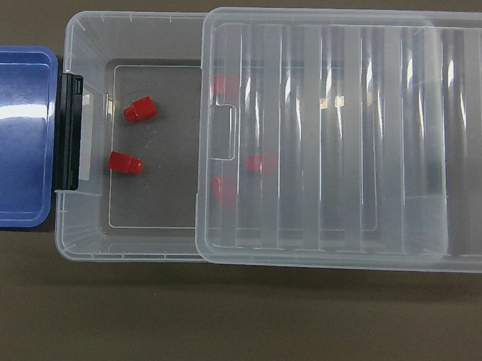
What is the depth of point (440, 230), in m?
0.66
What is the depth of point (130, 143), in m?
0.85
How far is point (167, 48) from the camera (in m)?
0.88
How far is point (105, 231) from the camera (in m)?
0.84
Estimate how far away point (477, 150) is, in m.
0.68
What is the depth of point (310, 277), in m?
0.83
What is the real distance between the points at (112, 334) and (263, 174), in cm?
41.3
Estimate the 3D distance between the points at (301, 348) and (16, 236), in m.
0.56
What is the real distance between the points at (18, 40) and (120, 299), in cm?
53.0
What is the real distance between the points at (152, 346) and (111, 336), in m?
0.08
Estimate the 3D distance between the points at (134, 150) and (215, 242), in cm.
27.2
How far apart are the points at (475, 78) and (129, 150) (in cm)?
58.7
